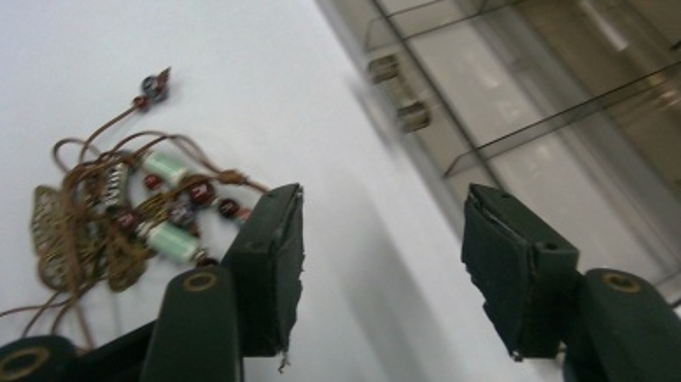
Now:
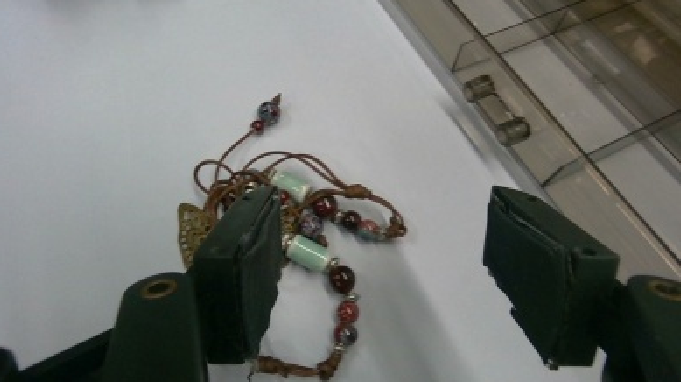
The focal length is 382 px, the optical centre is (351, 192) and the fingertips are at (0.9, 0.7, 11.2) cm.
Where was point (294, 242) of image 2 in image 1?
[157, 231]
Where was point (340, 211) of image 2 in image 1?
[217, 198]
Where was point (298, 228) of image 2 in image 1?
[167, 216]
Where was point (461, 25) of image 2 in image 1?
[366, 1]
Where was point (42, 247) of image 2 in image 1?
out of view
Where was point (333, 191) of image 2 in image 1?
[208, 176]
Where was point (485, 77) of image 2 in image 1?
[390, 58]
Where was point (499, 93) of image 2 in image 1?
[405, 75]
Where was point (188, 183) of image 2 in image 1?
[48, 163]
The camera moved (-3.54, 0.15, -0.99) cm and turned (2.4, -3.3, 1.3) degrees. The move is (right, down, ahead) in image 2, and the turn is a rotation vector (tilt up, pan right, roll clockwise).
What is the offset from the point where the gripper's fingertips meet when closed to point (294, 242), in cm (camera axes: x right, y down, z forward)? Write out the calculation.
In image 1: (157, 231)
Lens distortion: small
Without the rotation = (157, 231) rotated by (-2.4, 3.3, -1.3) degrees = (184, 250)
Parallax in x = 184 - 294 = -110 px
Pixels from centre = 184 - 351 = -167 px
Depth = (focal length · move right - pixels from centre · move ahead) / parallax = (382 · (-3.54) - (-167) · (-0.99)) / (-110) = (-1352.28 - 165.33) / (-110) = -1517.61 / (-110) = 13.8 cm
Right of the camera = (x - centre x) · depth / focal length = (294 - 351) · 13.8 / 382 = -2.1 cm
Down from the camera = (y - centre y) · depth / focal length = (242 - 192) · 13.8 / 382 = 1.8 cm
Offset = (right, down, depth) - fingertips = (-2.1, 1.8, 13.8) - (0.9, 0.7, 11.2) = (-3.0, 1.1, 2.6) cm
Between the fingers? no
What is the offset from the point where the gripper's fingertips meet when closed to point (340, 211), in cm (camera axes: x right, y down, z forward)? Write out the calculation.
In image 1: (217, 198)
Lens distortion: small
Without the rotation = (217, 198) rotated by (-2.4, 3.3, -1.3) degrees = (241, 217)
Parallax in x = 241 - 340 = -99 px
Pixels from centre = 241 - 351 = -110 px
Depth = (focal length · move right - pixels from centre · move ahead) / parallax = (382 · (-3.54) - (-110) · (-0.99)) / (-99) = (-1352.28 - 108.9) / (-99) = -1461.18 / (-99) = 14.8 cm
Right of the camera = (x - centre x) · depth / focal length = (340 - 351) · 14.8 / 382 = -0.4 cm
Down from the camera = (y - centre y) · depth / focal length = (211 - 192) · 14.8 / 382 = 0.7 cm
Offset = (right, down, depth) - fingertips = (-0.4, 0.7, 14.8) - (0.9, 0.7, 11.2) = (-1.3, 0.0, 3.6) cm
Between the fingers? no
